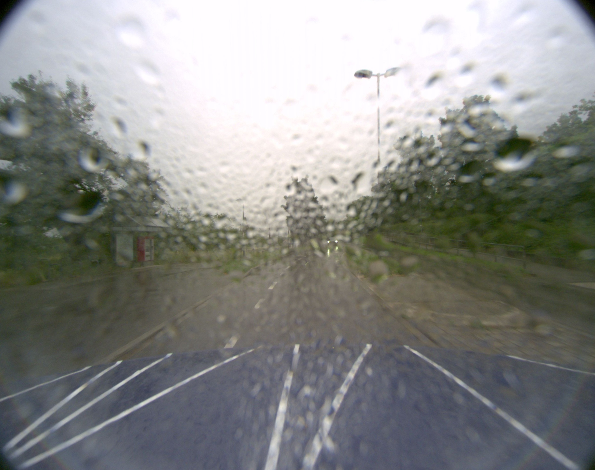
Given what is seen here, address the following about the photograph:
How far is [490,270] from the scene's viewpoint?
894 cm

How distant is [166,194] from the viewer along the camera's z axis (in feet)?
54.2

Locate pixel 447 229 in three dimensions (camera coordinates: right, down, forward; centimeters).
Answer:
(1280, -47, 1815)

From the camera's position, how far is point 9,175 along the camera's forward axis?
468 inches

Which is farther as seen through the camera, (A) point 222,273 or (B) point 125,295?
(A) point 222,273

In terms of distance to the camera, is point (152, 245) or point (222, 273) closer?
point (222, 273)

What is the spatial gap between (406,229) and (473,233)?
12271 mm

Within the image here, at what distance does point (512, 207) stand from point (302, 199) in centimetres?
2187

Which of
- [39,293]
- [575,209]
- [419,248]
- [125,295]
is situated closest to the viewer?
[125,295]

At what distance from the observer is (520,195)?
495 inches

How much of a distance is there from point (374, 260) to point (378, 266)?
51 cm

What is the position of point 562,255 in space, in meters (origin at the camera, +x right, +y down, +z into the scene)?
(11.22, 0.89, 8.99)

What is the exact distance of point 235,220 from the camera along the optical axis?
1259 inches

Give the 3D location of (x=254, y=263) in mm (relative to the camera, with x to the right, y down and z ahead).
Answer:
(-2292, 1540, 11328)

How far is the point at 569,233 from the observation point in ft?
30.8

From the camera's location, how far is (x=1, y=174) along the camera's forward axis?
1165 centimetres

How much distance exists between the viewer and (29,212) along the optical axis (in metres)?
8.76

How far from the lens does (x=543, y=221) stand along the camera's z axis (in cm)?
1178

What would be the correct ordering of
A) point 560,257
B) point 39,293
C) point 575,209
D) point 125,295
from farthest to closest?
point 575,209
point 560,257
point 39,293
point 125,295

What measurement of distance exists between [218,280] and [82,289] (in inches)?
177

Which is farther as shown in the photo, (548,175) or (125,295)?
(548,175)

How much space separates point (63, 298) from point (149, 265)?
25.8ft

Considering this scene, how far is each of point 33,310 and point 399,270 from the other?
10.6 meters
